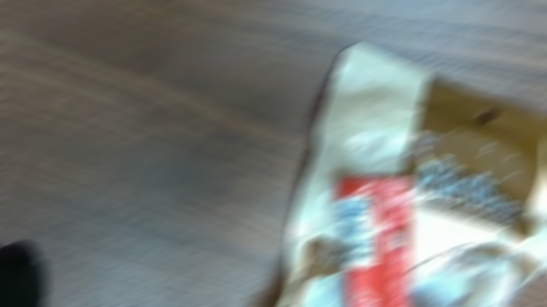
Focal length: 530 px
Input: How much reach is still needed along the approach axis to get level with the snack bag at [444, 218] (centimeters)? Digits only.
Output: 12.4
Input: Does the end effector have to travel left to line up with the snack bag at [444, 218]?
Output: no
